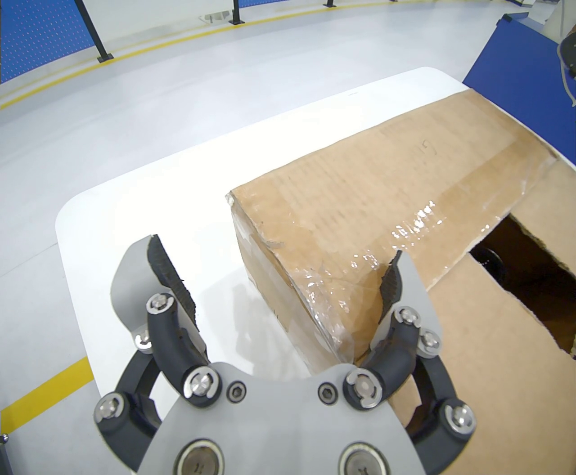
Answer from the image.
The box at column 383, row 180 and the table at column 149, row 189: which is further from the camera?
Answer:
The table sits farther back.
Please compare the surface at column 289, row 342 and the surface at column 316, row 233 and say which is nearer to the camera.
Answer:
Pretty sure it's the surface at column 316, row 233.
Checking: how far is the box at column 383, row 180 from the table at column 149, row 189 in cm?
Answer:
About 33.3 centimeters, straight-line.
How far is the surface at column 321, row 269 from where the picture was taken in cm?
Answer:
Somewhere near 12.5 centimeters.
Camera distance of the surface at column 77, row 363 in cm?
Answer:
Estimated at 77.3 centimeters.
